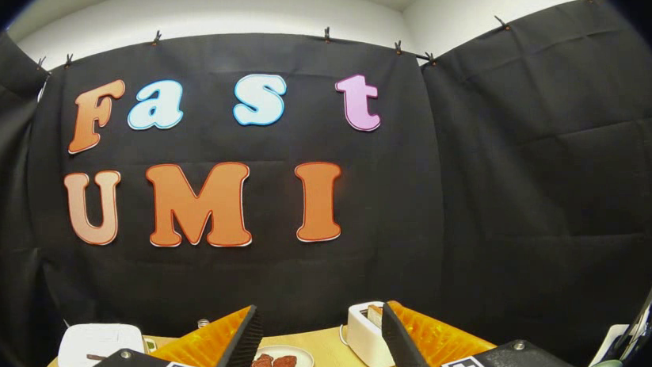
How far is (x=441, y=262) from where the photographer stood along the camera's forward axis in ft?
3.15

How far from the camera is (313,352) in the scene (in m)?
0.60

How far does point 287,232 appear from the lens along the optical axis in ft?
2.72

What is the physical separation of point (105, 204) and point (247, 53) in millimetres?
845

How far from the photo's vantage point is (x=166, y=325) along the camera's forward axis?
25.68 inches

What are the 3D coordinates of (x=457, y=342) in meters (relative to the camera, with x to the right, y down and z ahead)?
(0.061, 0.080, 0.081)

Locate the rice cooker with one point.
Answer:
(99, 344)

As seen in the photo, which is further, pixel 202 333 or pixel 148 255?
pixel 148 255

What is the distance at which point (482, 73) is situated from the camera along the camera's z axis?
80.2 cm

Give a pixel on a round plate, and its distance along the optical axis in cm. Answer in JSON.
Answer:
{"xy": [280, 364], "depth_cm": 51.7}

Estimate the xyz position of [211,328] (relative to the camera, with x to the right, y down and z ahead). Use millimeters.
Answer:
(-60, 85, 101)

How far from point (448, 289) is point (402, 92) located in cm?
98.5

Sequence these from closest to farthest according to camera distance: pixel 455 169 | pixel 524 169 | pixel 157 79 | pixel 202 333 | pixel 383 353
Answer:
pixel 202 333, pixel 383 353, pixel 524 169, pixel 157 79, pixel 455 169

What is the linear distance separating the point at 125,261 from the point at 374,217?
3.099 feet

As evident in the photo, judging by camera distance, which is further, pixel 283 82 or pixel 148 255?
pixel 283 82

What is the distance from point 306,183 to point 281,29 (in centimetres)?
95.2

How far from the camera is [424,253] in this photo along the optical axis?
96.8 centimetres

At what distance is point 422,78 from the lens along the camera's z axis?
1.08 meters

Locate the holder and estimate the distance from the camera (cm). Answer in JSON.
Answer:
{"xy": [366, 333], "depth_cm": 51.9}

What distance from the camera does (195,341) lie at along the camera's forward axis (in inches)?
3.35
